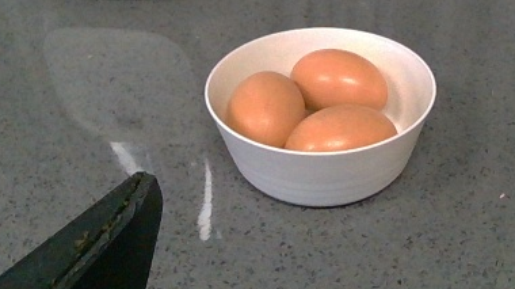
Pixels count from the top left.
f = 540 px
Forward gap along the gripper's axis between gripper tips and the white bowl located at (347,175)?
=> about 109 mm
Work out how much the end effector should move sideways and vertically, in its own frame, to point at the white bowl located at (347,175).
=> right 1 mm, down 93 mm
